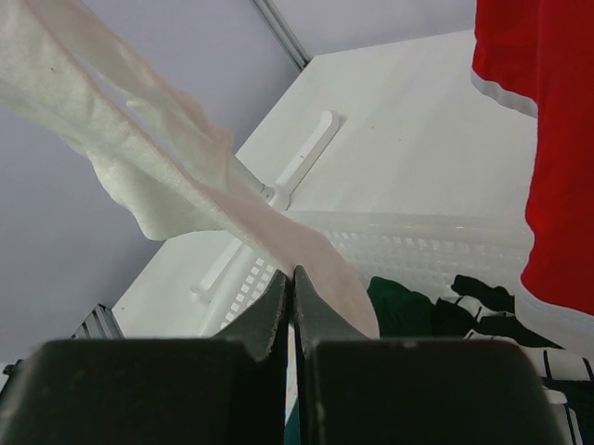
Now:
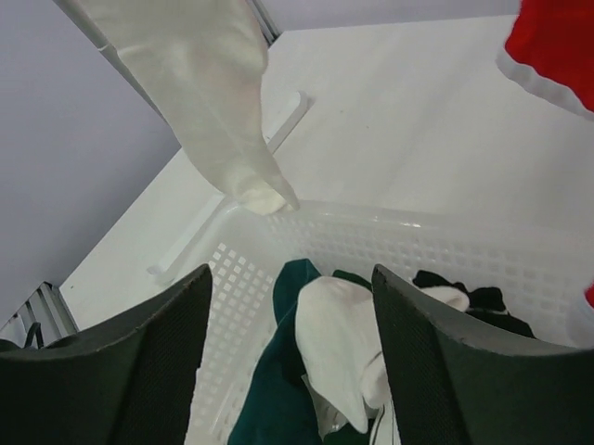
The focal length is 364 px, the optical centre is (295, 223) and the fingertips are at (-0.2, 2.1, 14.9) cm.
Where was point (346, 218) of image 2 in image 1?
[379, 226]
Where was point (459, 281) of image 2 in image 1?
[498, 284]
